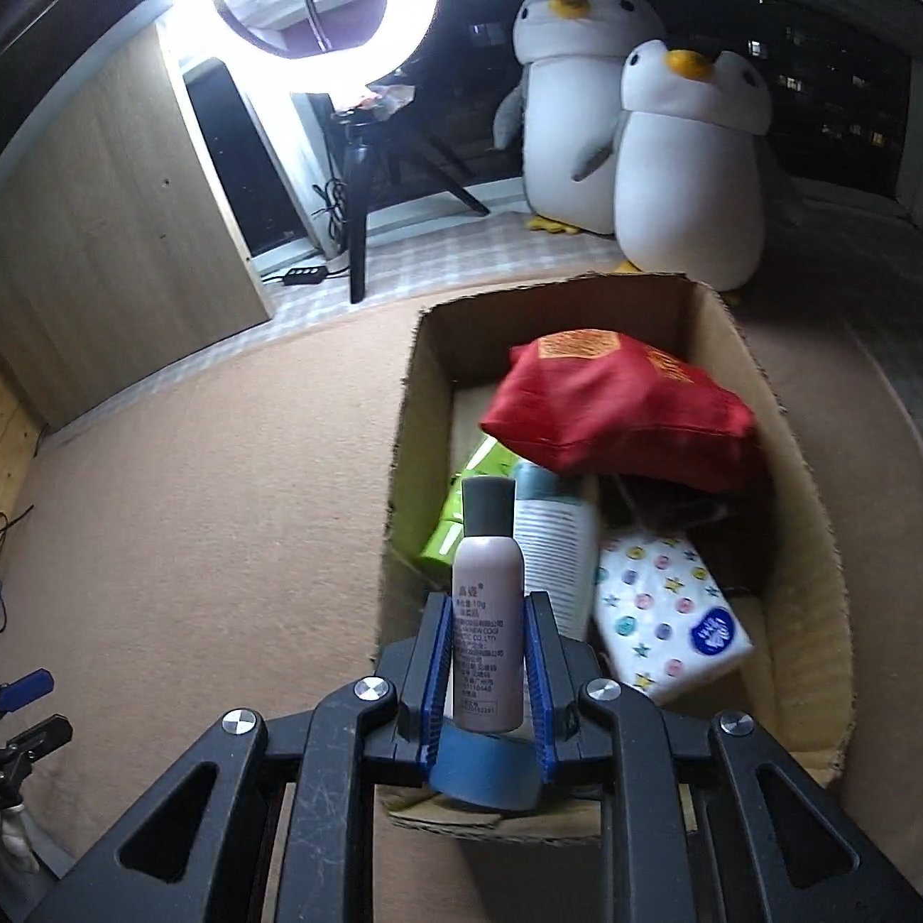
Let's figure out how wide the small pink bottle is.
1.9 centimeters
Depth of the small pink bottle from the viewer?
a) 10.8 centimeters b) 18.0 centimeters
a
